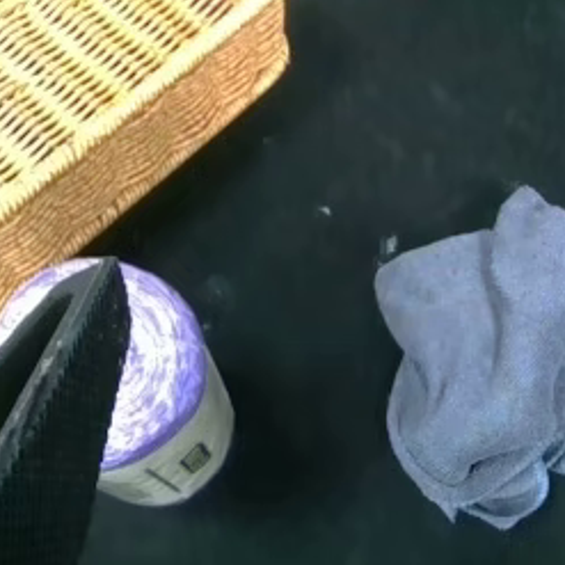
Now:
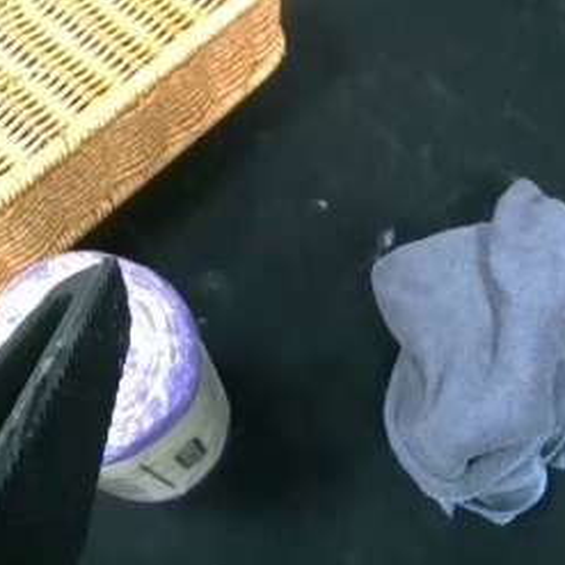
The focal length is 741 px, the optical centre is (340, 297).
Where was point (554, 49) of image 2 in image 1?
[556, 57]
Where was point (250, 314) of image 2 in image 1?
[254, 320]
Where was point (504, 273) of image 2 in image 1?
[506, 280]
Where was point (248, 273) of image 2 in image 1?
[252, 279]
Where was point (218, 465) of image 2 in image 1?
[222, 470]
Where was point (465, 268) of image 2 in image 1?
[467, 275]
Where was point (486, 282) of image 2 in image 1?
[488, 289]
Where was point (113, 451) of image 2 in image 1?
[119, 455]
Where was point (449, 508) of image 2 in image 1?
[451, 513]
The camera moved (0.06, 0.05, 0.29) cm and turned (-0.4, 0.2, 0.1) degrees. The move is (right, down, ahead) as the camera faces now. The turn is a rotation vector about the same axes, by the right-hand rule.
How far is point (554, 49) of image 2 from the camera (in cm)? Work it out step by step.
In image 1: (556, 57)
Lens distortion: small
Without the rotation = (556, 57) rotated by (0.4, -0.2, -0.1) degrees = (553, 51)
Disparity in y = 51 - 49 = 2 px, too small to triangulate
Depth by eye: about 39.3 cm
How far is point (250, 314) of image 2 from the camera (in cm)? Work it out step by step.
In image 1: (254, 320)
Lens distortion: small
Without the rotation = (254, 320) rotated by (0.4, -0.2, -0.1) degrees = (251, 315)
Disparity in x = 251 - 250 = 1 px, too small to triangulate
Depth by eye: about 32.7 cm
